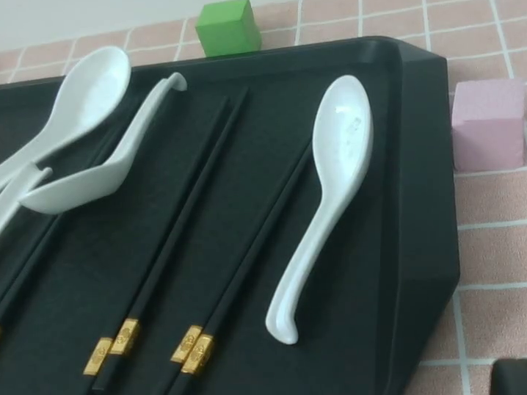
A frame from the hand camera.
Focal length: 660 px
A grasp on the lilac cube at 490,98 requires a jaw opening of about 3.7 cm.
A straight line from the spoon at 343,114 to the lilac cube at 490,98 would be 8.3 cm long.
